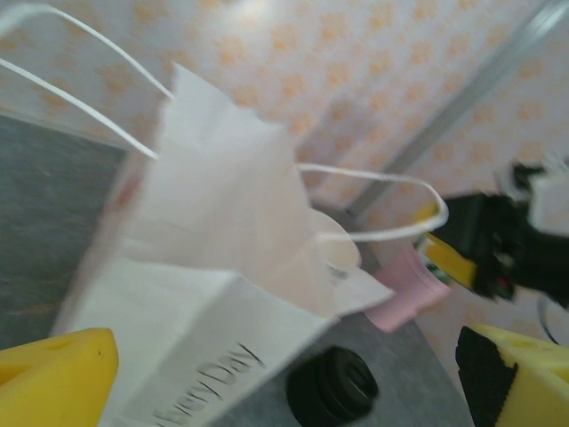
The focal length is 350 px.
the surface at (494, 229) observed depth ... 30.0 cm
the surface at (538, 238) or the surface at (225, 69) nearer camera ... The surface at (538, 238)
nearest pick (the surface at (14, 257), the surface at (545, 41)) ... The surface at (14, 257)
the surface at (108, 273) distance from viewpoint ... 13.8 cm
